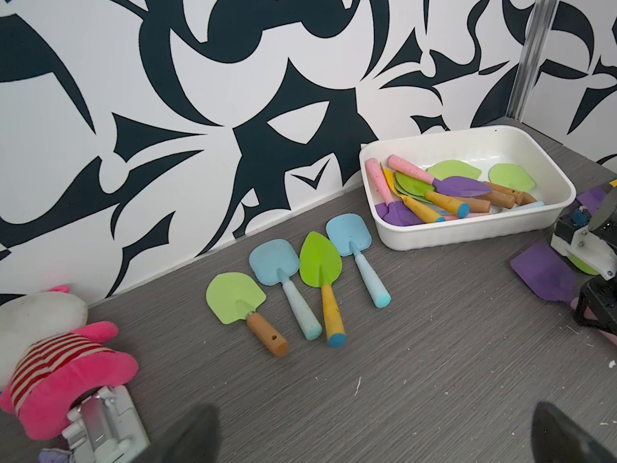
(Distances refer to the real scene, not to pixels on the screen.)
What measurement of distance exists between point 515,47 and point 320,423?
0.859 meters

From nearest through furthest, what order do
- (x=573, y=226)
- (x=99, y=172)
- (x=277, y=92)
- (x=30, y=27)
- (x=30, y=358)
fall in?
1. (x=573, y=226)
2. (x=30, y=27)
3. (x=30, y=358)
4. (x=99, y=172)
5. (x=277, y=92)

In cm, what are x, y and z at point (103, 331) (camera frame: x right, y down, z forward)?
(-27.0, 12.8, 49.3)

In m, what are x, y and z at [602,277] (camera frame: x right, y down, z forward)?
(0.358, 0.052, 0.333)

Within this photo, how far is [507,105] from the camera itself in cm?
80.7

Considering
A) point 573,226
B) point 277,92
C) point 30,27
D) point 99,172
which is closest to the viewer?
point 573,226

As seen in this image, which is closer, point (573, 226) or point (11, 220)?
point (573, 226)

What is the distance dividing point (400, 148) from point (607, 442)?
53.9cm

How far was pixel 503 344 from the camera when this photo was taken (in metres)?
0.402

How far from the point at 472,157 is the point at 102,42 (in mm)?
634

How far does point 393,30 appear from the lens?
0.567 metres

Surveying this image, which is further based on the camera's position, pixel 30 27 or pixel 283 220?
pixel 283 220

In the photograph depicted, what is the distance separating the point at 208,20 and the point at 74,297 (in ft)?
1.322

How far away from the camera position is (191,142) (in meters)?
0.535

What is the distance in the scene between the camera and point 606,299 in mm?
322

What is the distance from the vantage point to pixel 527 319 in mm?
417

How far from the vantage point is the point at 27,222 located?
50.7cm

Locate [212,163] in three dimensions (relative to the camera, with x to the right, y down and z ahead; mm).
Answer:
(-148, -103, 566)

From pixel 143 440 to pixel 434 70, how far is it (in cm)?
74.7

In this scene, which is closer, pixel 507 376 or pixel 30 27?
pixel 507 376

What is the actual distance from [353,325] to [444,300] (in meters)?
0.144

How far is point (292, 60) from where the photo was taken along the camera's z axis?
528mm

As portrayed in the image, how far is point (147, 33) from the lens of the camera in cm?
44.2
